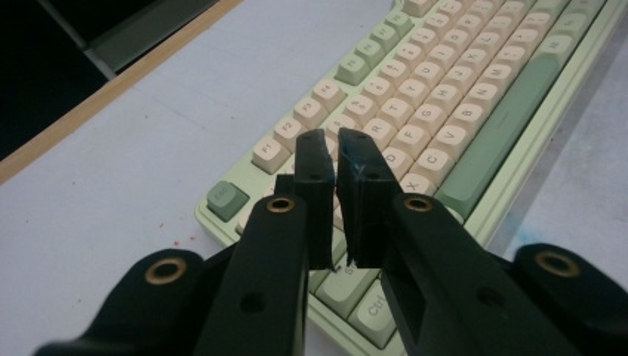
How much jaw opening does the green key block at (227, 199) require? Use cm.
about 2 cm
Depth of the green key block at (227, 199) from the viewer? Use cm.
about 18 cm
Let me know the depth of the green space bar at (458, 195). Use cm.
about 15 cm
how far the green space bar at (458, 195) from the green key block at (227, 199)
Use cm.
about 12 cm
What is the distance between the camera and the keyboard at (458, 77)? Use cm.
about 20 cm
